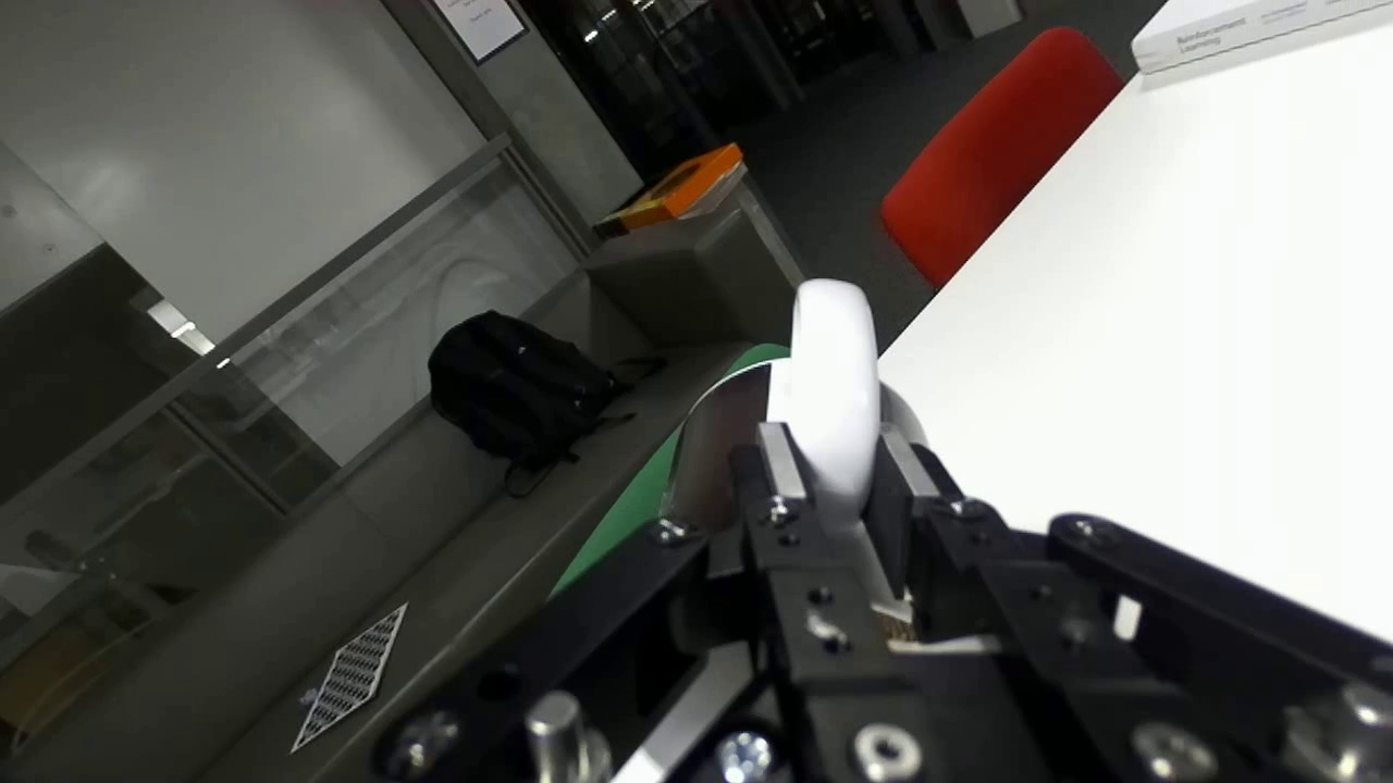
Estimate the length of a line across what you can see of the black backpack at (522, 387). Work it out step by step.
Actual size ≈ 35.0 cm
Endpoints: (469, 435), (572, 344)
Apparent size = √((572 - 469)² + (435 - 344)²) = 137 px
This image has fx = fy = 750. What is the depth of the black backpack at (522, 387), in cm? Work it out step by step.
Distance from the camera = focal length × actual size / apparent size = 750 × 35.0 / 137 = 191.6 cm
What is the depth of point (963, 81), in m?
3.728
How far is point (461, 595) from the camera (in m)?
1.520
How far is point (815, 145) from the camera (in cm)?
450.7
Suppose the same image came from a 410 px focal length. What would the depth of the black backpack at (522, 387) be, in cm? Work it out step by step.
Distance from the camera = focal length × actual size / apparent size = 410 × 35.0 / 137 = 104.7 cm
